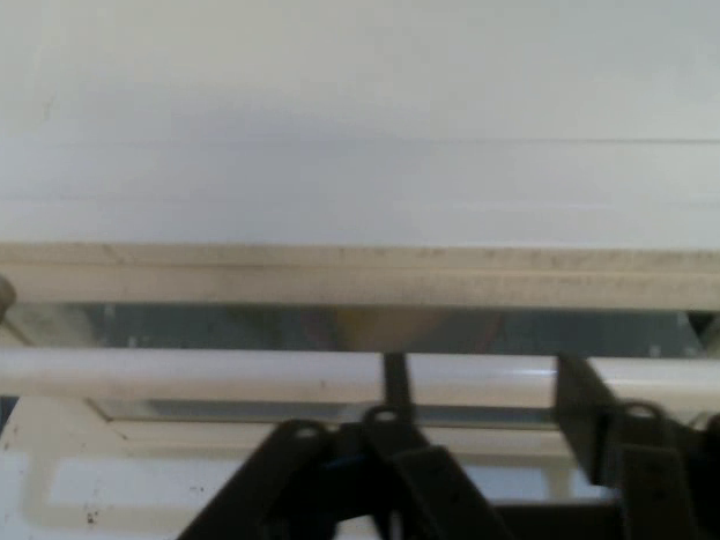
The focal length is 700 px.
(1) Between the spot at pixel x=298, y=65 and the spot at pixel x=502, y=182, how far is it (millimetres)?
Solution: 118
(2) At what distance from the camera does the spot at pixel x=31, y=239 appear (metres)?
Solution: 0.297
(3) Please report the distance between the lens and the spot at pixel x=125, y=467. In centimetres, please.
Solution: 54.8
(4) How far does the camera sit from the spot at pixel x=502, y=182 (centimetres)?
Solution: 30.3
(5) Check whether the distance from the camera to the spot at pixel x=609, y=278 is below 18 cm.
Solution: no
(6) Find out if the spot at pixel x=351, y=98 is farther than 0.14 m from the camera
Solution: yes
